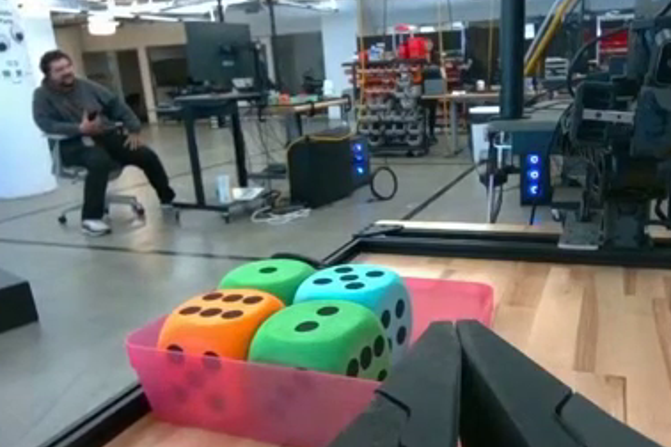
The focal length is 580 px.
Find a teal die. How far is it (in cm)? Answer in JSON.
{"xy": [370, 286], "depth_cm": 47.8}
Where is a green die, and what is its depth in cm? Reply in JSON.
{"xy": [322, 336], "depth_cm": 39.0}
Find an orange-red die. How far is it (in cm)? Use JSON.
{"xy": [212, 325], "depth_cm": 41.6}
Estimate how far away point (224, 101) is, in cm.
422.4
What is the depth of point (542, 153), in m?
1.094
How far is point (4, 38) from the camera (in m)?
5.074
